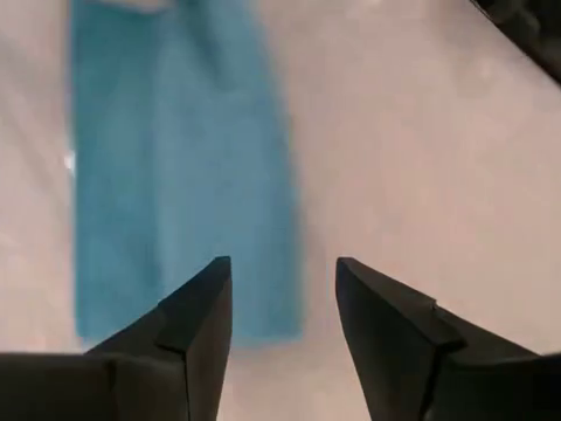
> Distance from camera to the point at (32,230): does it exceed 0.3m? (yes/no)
no
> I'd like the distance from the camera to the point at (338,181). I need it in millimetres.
221mm
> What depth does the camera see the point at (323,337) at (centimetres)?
19.1cm
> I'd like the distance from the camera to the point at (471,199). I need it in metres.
0.221m
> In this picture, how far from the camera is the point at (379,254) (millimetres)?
210mm
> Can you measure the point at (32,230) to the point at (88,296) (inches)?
2.0in
